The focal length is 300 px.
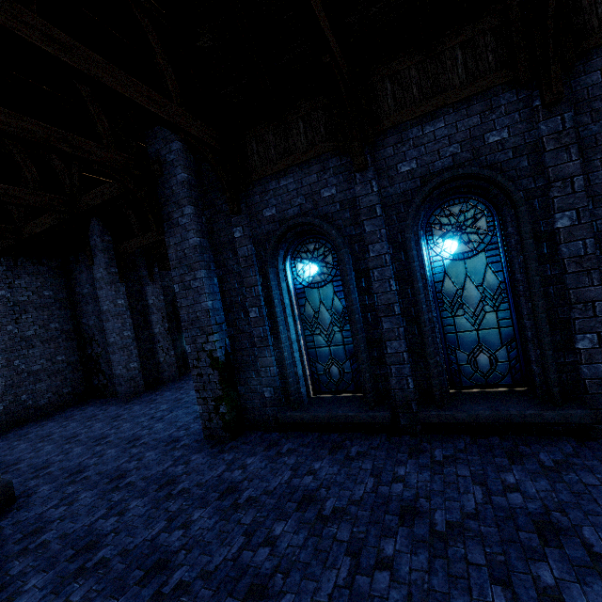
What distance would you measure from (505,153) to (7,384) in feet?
59.4

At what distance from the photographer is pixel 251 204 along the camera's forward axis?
7.01m

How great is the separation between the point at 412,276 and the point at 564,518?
375 centimetres

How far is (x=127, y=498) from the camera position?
5.64 metres

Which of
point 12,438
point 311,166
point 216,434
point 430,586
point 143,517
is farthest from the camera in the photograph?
point 12,438

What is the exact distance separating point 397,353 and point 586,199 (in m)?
3.79

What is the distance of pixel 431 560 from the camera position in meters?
3.31

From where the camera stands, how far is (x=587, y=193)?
4625mm

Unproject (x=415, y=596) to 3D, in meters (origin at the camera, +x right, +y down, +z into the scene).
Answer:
(1.12, 2.91, 2.96)

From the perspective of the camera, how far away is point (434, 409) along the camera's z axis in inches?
218

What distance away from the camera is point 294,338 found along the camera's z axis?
6949mm

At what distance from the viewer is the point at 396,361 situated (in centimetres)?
594

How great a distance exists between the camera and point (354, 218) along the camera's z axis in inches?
240

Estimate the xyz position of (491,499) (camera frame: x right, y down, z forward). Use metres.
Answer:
(2.52, 2.63, 3.98)

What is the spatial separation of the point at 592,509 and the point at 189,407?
10.3m

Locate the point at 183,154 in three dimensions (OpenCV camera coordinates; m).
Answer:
(-2.82, -3.52, 7.25)

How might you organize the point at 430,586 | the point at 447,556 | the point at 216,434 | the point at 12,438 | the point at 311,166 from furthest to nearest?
1. the point at 12,438
2. the point at 216,434
3. the point at 311,166
4. the point at 447,556
5. the point at 430,586

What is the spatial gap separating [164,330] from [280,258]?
11.4 meters

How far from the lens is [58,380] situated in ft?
45.9

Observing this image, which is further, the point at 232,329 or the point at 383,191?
the point at 232,329

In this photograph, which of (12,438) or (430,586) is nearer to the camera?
(430,586)

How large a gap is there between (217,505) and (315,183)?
6.22 m

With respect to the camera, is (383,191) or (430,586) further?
(383,191)
